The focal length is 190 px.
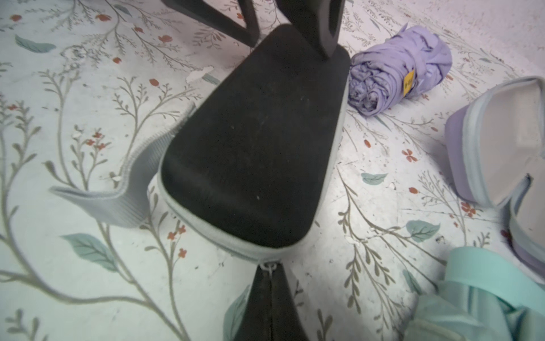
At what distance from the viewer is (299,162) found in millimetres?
96

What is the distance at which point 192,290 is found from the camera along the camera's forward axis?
0.091 meters

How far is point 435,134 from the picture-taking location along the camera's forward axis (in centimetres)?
20.1

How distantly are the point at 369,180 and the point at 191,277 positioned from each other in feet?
0.445

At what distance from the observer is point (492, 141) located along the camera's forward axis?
129mm

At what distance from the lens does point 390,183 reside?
0.152 metres

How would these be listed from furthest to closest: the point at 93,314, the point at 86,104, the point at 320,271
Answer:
the point at 86,104
the point at 320,271
the point at 93,314

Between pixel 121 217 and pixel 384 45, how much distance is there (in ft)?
0.785

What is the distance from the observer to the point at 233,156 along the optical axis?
0.085 m

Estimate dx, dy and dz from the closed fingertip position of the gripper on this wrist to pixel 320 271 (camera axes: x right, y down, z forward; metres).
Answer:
(0.028, 0.005, 0.012)

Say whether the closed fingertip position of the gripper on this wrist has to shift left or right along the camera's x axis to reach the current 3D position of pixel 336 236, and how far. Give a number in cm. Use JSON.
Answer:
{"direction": "right", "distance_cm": 4.1}

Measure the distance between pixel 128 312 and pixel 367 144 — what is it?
18.8cm

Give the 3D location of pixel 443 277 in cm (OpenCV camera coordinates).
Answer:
(11.2, 6.6, 12.3)

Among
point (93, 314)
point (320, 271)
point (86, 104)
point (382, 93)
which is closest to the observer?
point (93, 314)

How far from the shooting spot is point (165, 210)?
0.347 ft

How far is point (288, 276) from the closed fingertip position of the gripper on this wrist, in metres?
0.013

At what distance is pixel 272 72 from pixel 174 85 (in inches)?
3.37

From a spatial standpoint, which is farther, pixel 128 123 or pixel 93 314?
pixel 128 123

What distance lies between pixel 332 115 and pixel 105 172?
0.138 metres

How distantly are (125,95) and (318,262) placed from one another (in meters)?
0.169

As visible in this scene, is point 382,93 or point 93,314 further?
point 382,93

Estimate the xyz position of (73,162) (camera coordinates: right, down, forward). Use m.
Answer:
(-0.112, -0.002, 0.108)

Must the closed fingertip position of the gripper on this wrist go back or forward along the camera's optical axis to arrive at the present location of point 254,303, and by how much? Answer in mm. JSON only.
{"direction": "back", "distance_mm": 26}

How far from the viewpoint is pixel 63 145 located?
111mm

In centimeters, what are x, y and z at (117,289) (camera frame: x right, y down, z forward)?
(-6.8, 5.1, 8.5)

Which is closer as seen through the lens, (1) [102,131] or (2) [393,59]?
(1) [102,131]

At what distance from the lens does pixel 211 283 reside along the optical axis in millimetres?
94
